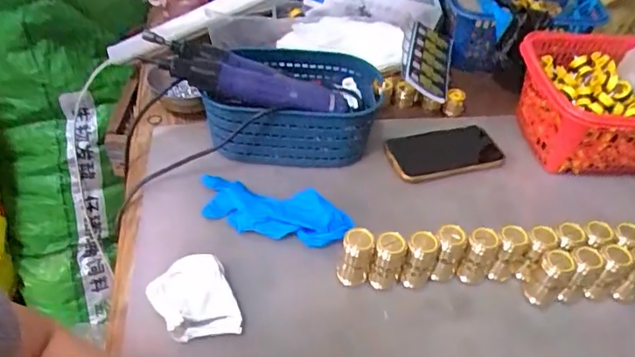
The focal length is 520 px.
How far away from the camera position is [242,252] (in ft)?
1.821

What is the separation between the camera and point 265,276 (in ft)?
1.769

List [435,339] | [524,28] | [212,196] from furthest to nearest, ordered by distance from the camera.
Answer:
[524,28]
[212,196]
[435,339]

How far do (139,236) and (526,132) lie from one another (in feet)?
1.717

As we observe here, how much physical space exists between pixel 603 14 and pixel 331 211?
537 mm

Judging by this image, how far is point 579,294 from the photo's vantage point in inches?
22.07

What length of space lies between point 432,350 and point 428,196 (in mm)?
228

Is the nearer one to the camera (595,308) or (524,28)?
(595,308)

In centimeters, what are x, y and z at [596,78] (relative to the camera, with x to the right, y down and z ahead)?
(35.2, -12.6, 66.0)

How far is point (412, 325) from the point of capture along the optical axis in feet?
1.689

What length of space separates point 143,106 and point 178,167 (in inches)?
6.51

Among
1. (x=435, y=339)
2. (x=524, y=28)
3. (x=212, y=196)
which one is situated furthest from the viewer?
(x=524, y=28)

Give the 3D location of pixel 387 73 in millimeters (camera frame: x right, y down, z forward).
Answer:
(99, -150, 745)

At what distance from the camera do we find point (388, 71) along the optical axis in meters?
0.742

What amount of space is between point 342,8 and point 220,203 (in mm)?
388

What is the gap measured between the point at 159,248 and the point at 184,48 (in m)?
0.245

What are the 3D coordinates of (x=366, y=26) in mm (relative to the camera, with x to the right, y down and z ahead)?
(70, -218, 752)

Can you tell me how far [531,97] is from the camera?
68.6cm

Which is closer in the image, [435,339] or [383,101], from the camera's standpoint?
[435,339]

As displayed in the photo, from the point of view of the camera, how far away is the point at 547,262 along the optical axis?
521 millimetres

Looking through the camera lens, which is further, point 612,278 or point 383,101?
point 383,101

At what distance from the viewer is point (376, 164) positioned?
2.205 ft

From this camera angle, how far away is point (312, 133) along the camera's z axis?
0.622 meters
